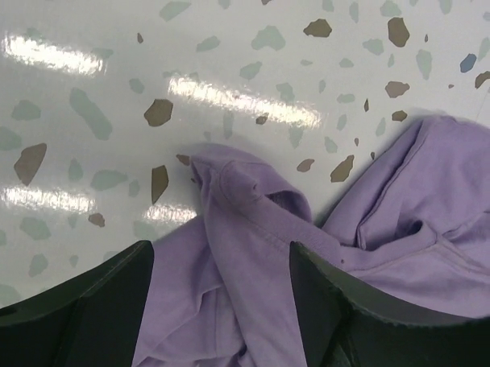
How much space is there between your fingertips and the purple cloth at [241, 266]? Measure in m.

0.053 meters

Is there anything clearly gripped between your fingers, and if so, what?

No, nothing clearly gripped

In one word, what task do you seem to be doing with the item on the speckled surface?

Folding

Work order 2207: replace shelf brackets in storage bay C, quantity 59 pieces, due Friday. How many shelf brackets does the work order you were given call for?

59 pieces

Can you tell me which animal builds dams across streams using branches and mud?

The beaver

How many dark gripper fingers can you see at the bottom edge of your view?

Two

